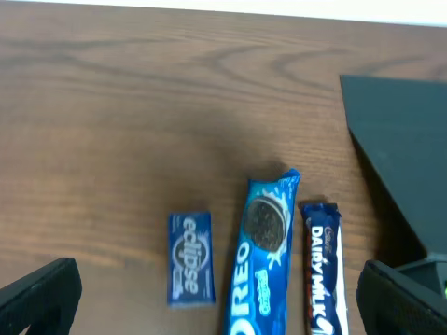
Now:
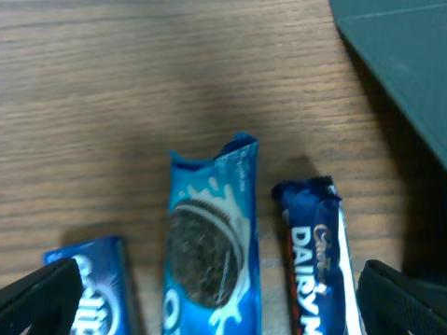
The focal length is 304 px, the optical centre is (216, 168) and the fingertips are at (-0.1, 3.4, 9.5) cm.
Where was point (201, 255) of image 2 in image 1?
[266, 224]
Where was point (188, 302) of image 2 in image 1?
[256, 247]
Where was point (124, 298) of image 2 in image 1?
[211, 246]
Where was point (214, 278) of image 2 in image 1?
[271, 237]
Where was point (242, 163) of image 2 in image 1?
[291, 185]
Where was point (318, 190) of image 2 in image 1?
[329, 210]
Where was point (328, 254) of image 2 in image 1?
[331, 244]
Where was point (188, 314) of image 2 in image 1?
[255, 253]
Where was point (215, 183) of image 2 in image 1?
[277, 190]
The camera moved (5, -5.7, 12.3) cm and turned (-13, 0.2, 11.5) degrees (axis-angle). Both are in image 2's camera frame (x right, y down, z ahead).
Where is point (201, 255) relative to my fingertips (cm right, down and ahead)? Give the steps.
Same point in image 1: (266, 224)
Lens distortion: small
With the camera's turn undone = (266, 224) rotated by (13, -0.2, -11.5) degrees = (267, 144)
Disparity in y = 144 - 255 = -111 px
Pixels from centre = 144 - 168 = -24 px
Depth = (focal length · move down - pixels from centre · move ahead) / disparity = (304 · (-5.7) - (-24) · 12.3) / (-111) = (-1732.8 - (-295.2)) / (-111) = -1437.6 / (-111) = 13.0 cm
Right of the camera = (x - centre x) · depth / focal length = (201 - 216) · 13.0 / 304 = -0.6 cm
Down from the camera = (y - centre y) · depth / focal length = (255 - 168) · 13.0 / 304 = 3.7 cm
Offset = (right, down, depth) - fingertips = (-0.6, 3.7, 13.0) - (-0.1, 3.4, 9.5) = (-0.5, 0.3, 3.5) cm
Between the fingers? no
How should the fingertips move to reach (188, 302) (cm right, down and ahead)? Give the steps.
Same point in image 1: (256, 247)
Lens distortion: small
With the camera's turn undone = (256, 247) rotated by (13, -0.2, -11.5) degrees = (262, 168)
Disparity in y = 168 - 302 = -134 px
Pixels from centre = 168 - 168 = 0 px
Depth = (focal length · move down - pixels from centre · move ahead) / disparity = (304 · (-5.7) - 0 · 12.3) / (-134) = (-1732.8 - 0) / (-134) = -1732.8 / (-134) = 12.9 cm
Right of the camera = (x - centre x) · depth / focal length = (188 - 216) · 12.9 / 304 = -1.2 cm
Down from the camera = (y - centre y) · depth / focal length = (302 - 168) · 12.9 / 304 = 5.7 cm
Offset = (right, down, depth) - fingertips = (-1.2, 5.7, 12.9) - (-0.1, 3.4, 9.5) = (-1.1, 2.3, 3.4) cm
Between the fingers? no
